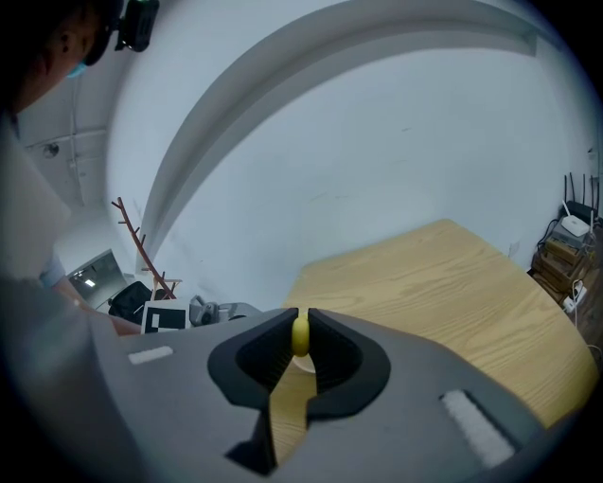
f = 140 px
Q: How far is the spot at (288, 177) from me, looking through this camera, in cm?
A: 50
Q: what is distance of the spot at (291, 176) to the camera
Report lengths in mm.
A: 491
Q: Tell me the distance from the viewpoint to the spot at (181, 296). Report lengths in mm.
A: 1383
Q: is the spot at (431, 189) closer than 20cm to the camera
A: No.
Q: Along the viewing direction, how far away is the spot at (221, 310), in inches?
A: 8
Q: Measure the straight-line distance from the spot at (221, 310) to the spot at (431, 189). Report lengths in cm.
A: 65
